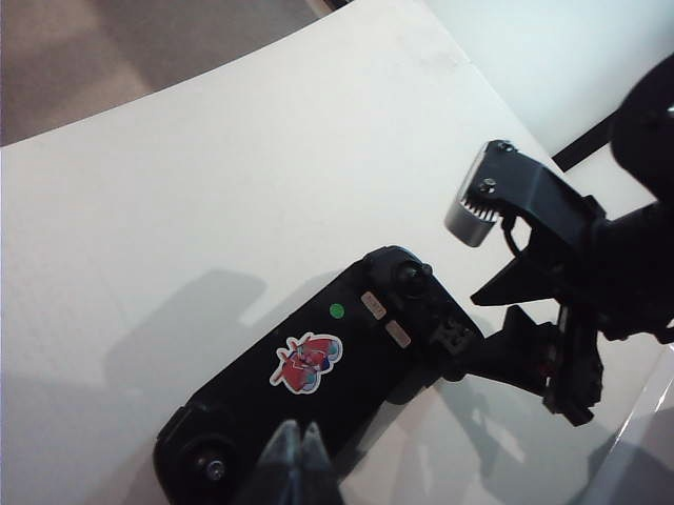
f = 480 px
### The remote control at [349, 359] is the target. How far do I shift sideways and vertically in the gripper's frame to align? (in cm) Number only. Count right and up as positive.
[1.0, -12.6]

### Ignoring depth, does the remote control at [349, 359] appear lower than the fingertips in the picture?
no

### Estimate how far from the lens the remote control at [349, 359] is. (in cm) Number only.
30.3

